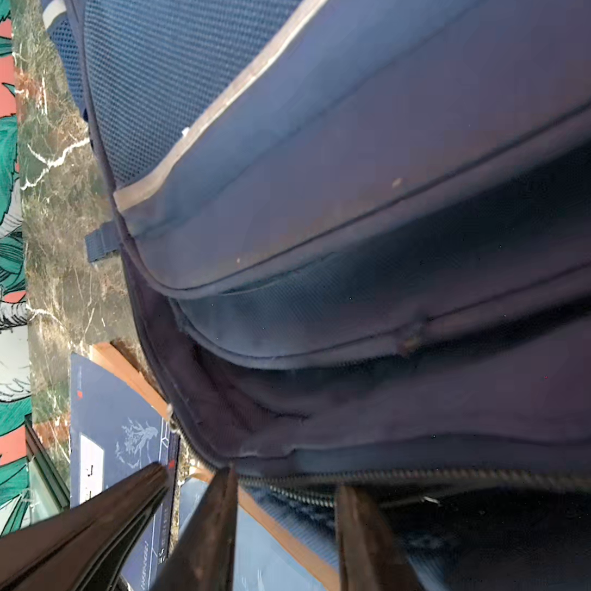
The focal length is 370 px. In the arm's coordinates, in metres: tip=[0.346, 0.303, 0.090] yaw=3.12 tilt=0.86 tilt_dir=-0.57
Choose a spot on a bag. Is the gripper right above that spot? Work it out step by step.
Bag: at (456, 163)
Where the gripper would land: (311, 464)
Error right in the picture ≈ 0.038 m
Error up in the picture ≈ 0.072 m
Picture right, in the arm's axes = (cos(yaw), sin(yaw)) = (cos(3.12), sin(3.12)) = (-1.000, 0.022)
Picture up, in the arm's axes = (-sin(yaw), cos(yaw)) = (-0.022, -1.000)
Move = error right · picture right + error up · picture up = 0.038 · (-1.000, 0.022) + 0.072 · (-0.022, -1.000) = (-0.040, -0.071) m
New position = tip + move = (0.346, 0.303) + (-0.040, -0.071) = (0.306, 0.232) m
Distance to move = √((-0.040)² + (-0.071)²) = 0.081 m
Lined up (within 0.02 m)? 0.081 ≥ 0.02, so no
